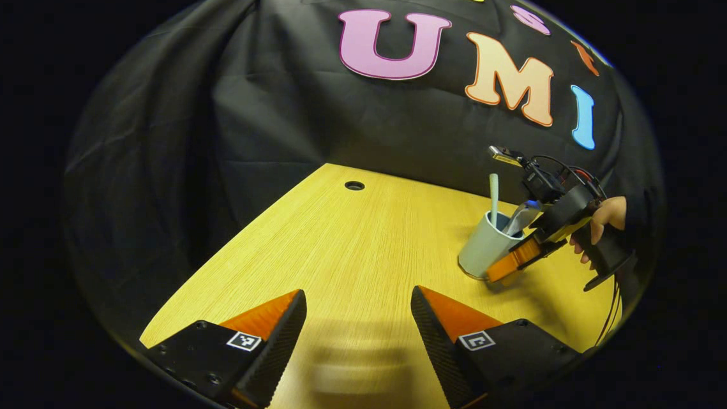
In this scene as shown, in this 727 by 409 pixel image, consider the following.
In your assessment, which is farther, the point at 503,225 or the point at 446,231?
the point at 446,231

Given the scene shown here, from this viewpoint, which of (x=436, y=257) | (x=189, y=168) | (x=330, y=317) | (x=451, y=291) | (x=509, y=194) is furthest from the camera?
(x=509, y=194)

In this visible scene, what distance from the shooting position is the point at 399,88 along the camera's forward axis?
47.7 centimetres

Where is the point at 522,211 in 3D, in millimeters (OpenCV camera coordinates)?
(232, 11, 232)

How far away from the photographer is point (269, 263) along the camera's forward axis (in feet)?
0.898

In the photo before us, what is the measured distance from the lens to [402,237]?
0.390 metres

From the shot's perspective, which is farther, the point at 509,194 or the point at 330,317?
the point at 509,194

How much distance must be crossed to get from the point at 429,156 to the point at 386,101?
0.225 meters

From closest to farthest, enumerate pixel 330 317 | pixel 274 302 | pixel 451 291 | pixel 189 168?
1. pixel 274 302
2. pixel 330 317
3. pixel 451 291
4. pixel 189 168

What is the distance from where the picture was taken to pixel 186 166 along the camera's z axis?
1.529 ft

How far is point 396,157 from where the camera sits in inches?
23.98

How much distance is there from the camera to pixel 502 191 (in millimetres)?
600

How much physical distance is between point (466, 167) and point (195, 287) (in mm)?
740

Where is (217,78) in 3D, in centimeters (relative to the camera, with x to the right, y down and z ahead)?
(-48.6, -48.3, 41.7)

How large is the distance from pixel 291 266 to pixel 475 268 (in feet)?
0.985

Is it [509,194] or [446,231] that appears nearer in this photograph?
[446,231]

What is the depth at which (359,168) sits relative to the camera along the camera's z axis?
0.655m

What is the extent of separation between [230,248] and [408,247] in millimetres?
314

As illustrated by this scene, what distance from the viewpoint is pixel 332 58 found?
433 millimetres

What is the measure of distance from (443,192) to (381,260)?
39.5cm

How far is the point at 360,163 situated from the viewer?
0.636 meters

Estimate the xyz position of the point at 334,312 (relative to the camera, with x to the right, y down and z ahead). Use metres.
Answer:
(-0.036, 0.156, 0.224)

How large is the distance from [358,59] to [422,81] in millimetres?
192
